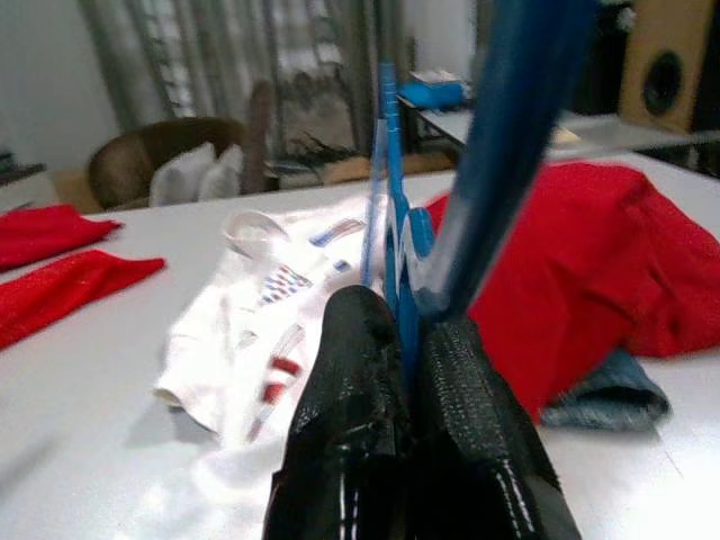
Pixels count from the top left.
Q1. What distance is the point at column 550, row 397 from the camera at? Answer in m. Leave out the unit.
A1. 0.225

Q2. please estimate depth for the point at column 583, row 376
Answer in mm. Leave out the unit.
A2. 236

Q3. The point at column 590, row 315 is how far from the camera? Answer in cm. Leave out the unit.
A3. 24.3

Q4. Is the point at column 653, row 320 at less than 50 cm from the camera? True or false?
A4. True

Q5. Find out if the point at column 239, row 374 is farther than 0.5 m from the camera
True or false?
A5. False

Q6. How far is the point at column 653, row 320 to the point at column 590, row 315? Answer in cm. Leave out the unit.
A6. 5.2

